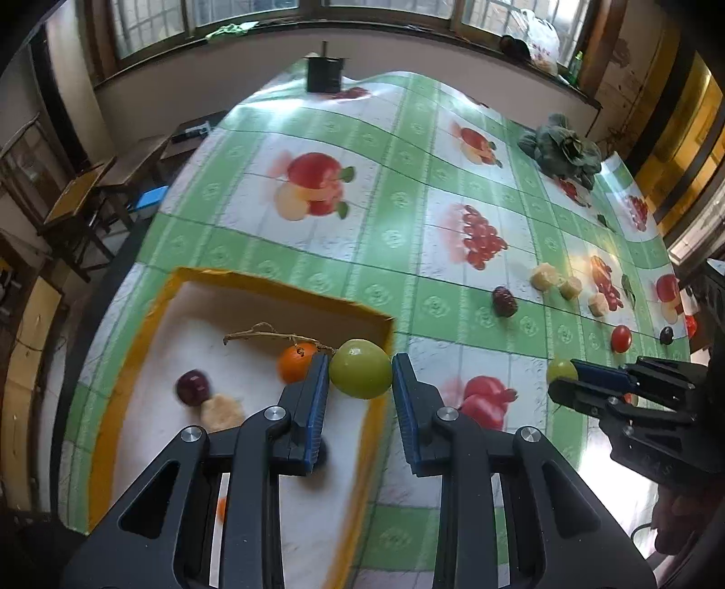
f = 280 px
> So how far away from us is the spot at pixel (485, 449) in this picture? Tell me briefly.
The spot at pixel (485, 449) has a depth from the camera of 2.4 inches.
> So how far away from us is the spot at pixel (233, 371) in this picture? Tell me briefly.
The spot at pixel (233, 371) has a depth from the camera of 7.7 inches.
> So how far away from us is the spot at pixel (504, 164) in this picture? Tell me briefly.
The spot at pixel (504, 164) has a depth from the camera of 14.6 inches.
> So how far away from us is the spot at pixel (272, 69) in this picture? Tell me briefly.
The spot at pixel (272, 69) has a depth from the camera of 35.7 inches.
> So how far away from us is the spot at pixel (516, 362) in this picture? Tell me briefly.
The spot at pixel (516, 362) has a depth from the camera of 8.6 inches.
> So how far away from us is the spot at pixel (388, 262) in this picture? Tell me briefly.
The spot at pixel (388, 262) has a depth from the camera of 10.2 inches.
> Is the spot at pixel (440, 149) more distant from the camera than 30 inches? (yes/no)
no
